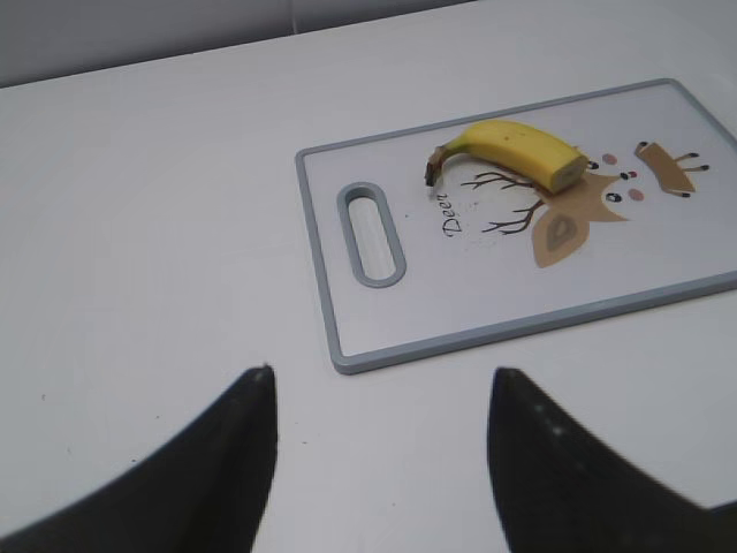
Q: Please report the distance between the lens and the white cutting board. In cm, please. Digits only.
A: 40.6
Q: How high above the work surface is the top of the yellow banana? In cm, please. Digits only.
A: 3.8
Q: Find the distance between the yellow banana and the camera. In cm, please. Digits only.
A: 44.1
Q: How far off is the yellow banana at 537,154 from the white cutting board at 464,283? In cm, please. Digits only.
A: 12.2
